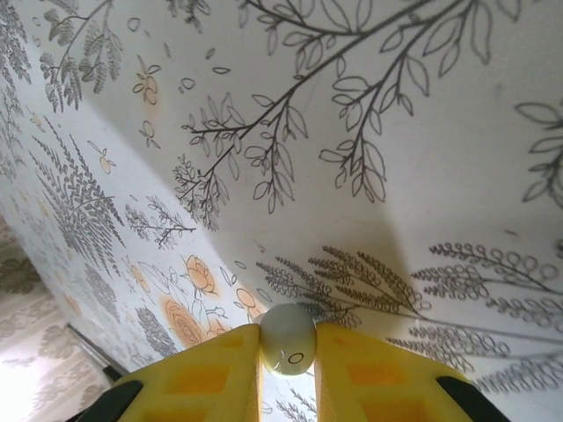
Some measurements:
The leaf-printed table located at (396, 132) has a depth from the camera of 0.057 metres.
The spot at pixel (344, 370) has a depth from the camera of 0.067 metres.
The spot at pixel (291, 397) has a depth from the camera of 0.129 metres.
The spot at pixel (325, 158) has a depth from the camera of 0.069 metres.
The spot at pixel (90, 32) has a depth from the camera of 0.108 metres.
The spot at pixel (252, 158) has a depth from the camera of 0.083 metres.
